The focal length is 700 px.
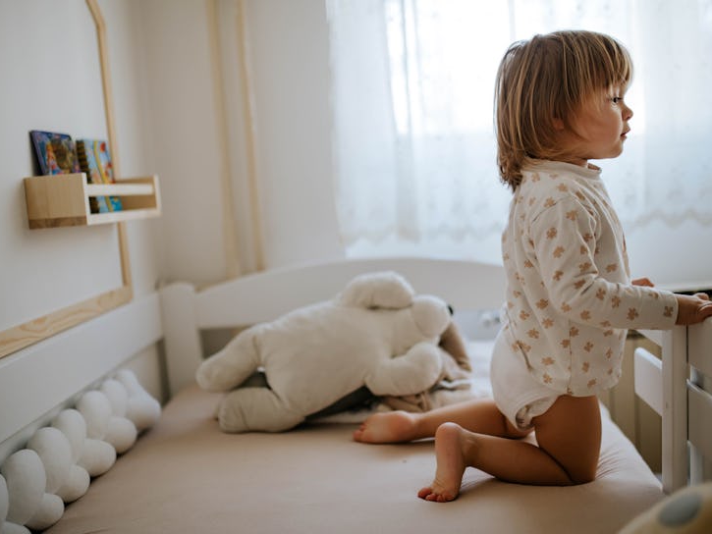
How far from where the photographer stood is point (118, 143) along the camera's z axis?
6.35 ft

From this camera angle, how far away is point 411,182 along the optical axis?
2.05m

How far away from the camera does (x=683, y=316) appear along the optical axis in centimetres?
108

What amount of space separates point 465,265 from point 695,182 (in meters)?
0.71

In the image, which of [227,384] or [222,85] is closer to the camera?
[227,384]

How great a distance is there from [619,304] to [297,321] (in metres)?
0.86

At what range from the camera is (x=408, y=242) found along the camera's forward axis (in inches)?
86.7

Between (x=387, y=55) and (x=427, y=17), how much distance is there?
158 millimetres

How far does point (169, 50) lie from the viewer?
2.18 m

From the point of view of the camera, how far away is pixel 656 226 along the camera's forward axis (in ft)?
7.03

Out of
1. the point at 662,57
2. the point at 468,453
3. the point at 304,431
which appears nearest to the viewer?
the point at 468,453

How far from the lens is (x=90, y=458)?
4.69 feet

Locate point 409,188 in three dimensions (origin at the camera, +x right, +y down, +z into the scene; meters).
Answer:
(0.16, -0.23, 2.06)

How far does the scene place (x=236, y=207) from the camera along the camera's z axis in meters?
2.24

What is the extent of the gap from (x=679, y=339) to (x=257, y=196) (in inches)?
54.5

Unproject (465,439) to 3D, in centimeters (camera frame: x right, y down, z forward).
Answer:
(19, 31, 124)

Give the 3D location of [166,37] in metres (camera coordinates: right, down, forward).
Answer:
(-0.59, -0.72, 2.18)

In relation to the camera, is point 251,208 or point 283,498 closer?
point 283,498

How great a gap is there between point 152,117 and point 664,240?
1.65 metres

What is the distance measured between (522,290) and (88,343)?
985mm

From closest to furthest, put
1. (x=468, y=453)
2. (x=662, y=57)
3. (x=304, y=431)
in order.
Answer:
(x=468, y=453) → (x=304, y=431) → (x=662, y=57)

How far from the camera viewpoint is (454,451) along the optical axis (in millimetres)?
1219

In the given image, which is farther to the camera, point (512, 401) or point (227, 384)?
point (227, 384)
